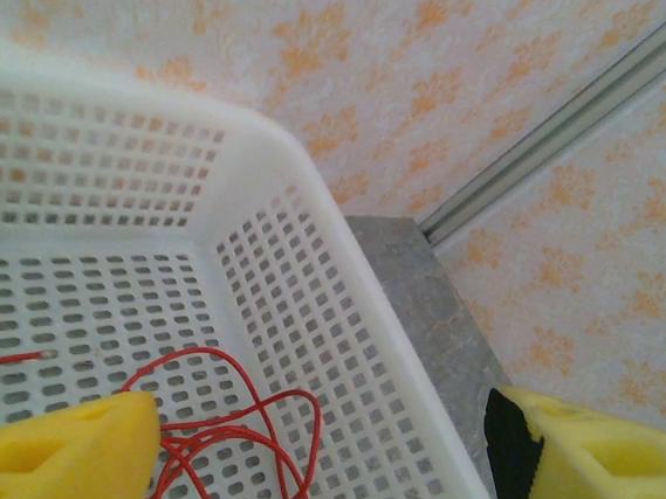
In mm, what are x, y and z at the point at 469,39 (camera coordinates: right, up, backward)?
(101, 155, -340)

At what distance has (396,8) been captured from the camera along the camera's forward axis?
0.285 metres

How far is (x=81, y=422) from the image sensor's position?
2.96 inches

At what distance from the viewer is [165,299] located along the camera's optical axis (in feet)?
0.952

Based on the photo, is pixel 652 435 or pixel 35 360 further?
pixel 35 360

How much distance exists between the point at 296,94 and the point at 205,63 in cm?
7.2

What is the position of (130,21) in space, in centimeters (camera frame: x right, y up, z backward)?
(-9.8, 11.1, -21.6)

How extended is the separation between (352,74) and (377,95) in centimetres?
3.8

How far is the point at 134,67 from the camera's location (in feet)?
0.778

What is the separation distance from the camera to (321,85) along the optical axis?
314 mm

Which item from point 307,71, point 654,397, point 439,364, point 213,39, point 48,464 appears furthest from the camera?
point 654,397

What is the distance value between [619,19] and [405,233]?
0.935 feet

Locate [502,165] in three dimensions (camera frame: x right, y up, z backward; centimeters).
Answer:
(19.6, 9.8, -53.8)

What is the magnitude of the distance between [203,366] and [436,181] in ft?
1.159

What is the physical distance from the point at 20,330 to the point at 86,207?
0.255 feet

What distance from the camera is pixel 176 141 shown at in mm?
270

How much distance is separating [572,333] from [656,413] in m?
0.103

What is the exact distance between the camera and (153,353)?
26.4cm

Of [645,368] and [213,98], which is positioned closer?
[213,98]

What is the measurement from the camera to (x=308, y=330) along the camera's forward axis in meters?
0.280

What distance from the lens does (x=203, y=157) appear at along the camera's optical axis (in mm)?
288

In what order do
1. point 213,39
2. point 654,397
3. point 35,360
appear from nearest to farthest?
1. point 35,360
2. point 213,39
3. point 654,397
